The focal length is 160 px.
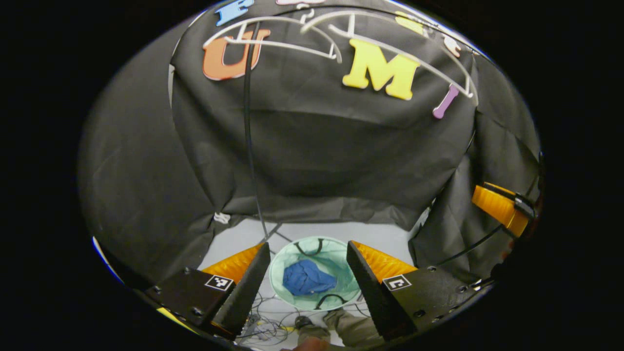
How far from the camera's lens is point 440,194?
2.337 ft

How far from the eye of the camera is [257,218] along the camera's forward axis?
108.8cm

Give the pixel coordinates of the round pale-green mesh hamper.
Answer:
(341, 253)

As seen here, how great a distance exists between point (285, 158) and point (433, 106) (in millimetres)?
785

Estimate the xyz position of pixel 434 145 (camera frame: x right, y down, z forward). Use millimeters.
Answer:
(638, -199, 611)

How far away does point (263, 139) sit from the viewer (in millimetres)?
641

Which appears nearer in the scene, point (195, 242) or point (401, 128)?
point (401, 128)

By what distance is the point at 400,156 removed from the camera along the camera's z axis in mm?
688

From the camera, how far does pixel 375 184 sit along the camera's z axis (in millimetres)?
820

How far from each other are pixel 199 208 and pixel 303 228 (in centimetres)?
74.9

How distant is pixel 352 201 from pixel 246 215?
2.536 ft

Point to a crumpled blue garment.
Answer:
[307, 277]

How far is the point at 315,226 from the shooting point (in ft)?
3.529

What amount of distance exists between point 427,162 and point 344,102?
57.4cm

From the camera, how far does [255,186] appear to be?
62.3 cm

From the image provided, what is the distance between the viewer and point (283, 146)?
26.67 inches

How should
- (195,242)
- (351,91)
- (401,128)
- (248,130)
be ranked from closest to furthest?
(248,130), (351,91), (401,128), (195,242)

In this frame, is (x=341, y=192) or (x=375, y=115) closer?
(x=375, y=115)

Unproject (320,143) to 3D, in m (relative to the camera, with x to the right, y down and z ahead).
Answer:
(0.036, -0.177, 0.666)
